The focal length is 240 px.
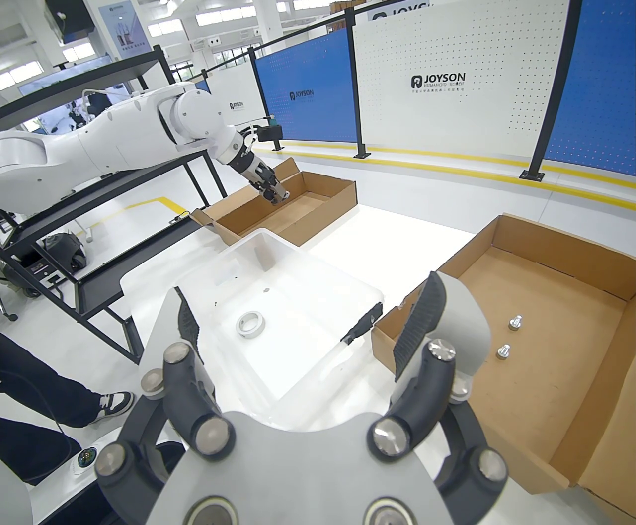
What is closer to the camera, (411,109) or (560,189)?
(560,189)

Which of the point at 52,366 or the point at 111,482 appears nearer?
the point at 111,482

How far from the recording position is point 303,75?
2.402 m

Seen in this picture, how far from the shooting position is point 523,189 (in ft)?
5.053

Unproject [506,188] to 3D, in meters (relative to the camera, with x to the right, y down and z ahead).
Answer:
(1.402, -0.540, 1.598)

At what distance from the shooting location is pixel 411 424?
0.200 feet

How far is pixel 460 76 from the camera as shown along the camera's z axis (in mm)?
1508

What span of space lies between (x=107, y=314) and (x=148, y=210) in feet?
6.093

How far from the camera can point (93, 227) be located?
2855 millimetres

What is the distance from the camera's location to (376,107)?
2.080 m

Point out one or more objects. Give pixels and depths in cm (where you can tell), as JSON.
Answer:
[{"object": "dark metal rack", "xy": [100, 279], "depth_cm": 103.6}, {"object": "ring", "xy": [249, 324]}]

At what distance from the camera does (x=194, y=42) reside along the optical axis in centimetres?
354.5

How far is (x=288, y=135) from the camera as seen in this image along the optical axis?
3.169 meters

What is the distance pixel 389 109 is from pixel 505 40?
3.019ft

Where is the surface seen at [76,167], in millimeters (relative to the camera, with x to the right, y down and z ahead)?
(-379, -162, 372)

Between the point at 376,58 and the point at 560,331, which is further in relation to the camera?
the point at 376,58

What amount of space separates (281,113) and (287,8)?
2153mm

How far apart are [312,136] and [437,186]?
5.617 feet
